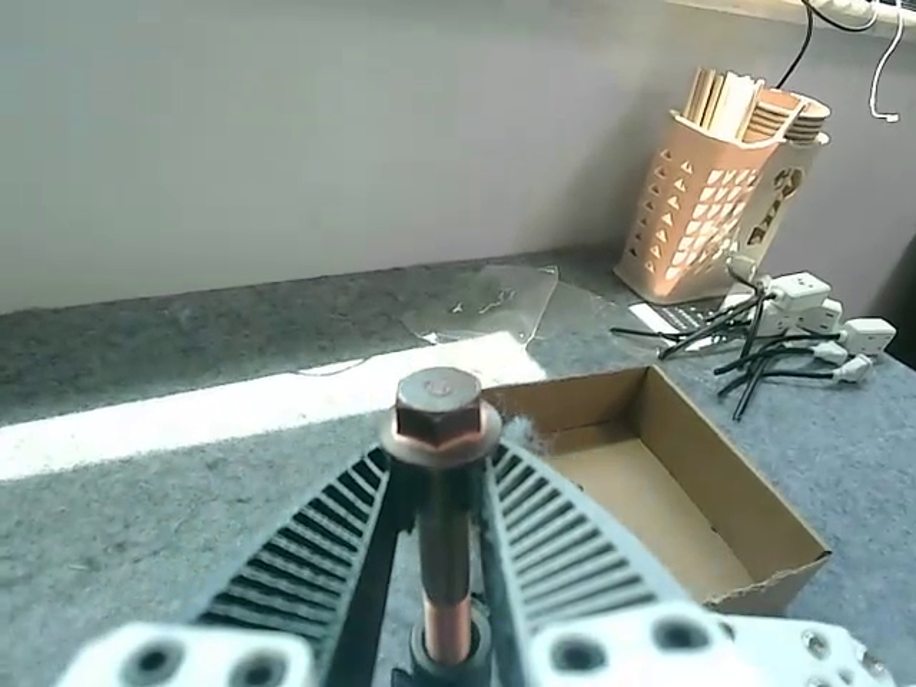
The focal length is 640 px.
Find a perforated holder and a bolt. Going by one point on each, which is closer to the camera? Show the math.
Perforated holder: at (704, 178), depth ~ 53.3 cm
Bolt: at (437, 407), depth ~ 11.4 cm
Depths: 11.4 < 53.3
Answer: bolt
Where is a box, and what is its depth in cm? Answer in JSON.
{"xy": [621, 432], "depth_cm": 44.4}
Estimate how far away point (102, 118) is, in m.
0.391
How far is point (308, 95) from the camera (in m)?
0.445
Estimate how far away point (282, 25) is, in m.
0.411
